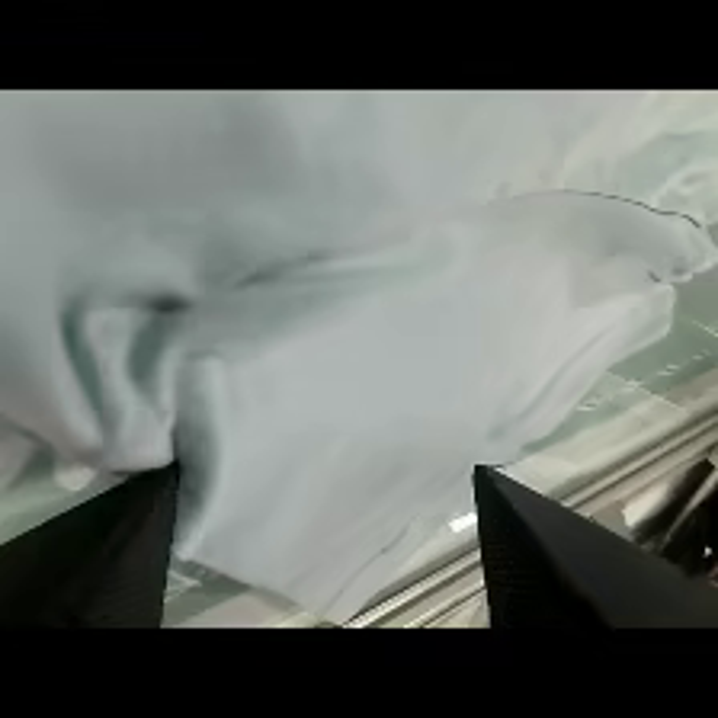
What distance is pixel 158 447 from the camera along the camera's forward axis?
17.0cm

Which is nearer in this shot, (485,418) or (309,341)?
(309,341)

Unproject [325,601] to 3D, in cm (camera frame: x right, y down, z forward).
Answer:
(-0.3, 8.2, 27.3)

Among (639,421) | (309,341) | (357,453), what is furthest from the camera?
(639,421)

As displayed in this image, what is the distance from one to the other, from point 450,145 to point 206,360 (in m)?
0.072

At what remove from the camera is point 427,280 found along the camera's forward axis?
19.7 centimetres

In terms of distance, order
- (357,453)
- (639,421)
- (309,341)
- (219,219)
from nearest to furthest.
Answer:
(219,219)
(309,341)
(357,453)
(639,421)

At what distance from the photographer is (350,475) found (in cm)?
23.1

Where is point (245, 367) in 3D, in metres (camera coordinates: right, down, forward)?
(-0.020, -0.001, 0.174)

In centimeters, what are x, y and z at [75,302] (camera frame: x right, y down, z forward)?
(-4.6, -1.2, 13.7)

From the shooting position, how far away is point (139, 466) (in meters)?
0.170

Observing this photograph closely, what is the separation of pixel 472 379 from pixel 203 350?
0.350ft

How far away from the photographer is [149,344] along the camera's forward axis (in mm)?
153

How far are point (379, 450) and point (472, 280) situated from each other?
0.059 meters

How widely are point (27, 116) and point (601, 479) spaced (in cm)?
33.5

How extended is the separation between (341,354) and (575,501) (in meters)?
0.229

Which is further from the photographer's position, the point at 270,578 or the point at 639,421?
the point at 639,421

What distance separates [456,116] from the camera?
167 millimetres

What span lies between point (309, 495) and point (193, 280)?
0.308 feet

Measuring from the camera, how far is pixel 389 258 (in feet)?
0.597

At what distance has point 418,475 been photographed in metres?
0.259

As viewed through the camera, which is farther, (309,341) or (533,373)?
(533,373)

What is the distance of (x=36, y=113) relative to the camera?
11.3cm
